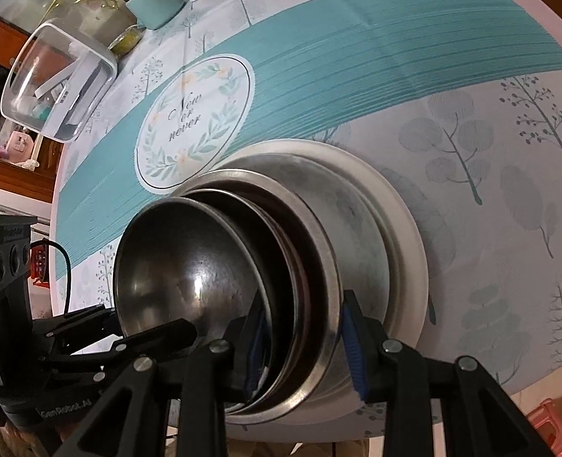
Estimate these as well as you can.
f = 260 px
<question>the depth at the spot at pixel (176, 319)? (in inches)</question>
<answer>Depth: 5.9 inches.</answer>
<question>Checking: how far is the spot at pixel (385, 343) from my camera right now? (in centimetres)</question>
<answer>I'd estimate 7.4 centimetres.</answer>
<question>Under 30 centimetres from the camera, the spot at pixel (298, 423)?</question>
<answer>Yes.</answer>
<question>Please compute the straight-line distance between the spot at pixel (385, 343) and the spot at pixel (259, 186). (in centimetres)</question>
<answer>I'd say 9.2 centimetres.</answer>
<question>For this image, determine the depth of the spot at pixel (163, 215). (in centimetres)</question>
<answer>Its depth is about 13.3 centimetres.</answer>
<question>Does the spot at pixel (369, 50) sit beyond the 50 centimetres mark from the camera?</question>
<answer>No.</answer>
